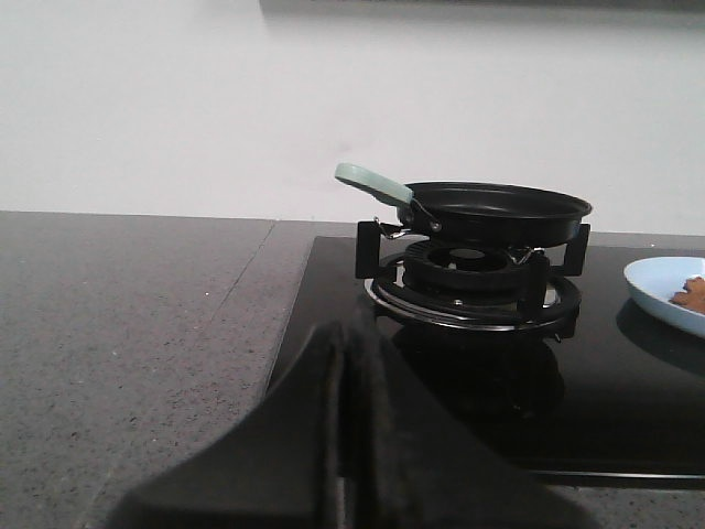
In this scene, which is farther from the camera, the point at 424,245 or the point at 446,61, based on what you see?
the point at 446,61

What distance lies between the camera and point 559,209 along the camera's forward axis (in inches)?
18.60

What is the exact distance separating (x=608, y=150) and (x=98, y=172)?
0.680 meters

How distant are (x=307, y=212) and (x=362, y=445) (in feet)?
2.193

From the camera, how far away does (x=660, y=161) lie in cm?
72.1

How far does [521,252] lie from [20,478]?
329 mm

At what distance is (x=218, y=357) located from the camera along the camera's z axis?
0.361 metres

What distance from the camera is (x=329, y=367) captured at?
10.2cm

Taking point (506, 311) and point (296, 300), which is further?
point (296, 300)

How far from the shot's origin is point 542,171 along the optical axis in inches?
28.60

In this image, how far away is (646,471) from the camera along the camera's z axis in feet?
0.847

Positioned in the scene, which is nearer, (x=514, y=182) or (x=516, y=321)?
(x=516, y=321)

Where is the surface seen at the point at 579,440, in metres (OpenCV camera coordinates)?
(0.117, 0.103, 0.280)

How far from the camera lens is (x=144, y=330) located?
400mm

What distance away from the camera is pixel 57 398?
1.018 feet

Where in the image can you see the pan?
[495, 212]

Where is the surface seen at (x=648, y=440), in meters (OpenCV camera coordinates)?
(0.153, 0.104, 0.282)

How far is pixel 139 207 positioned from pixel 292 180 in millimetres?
215
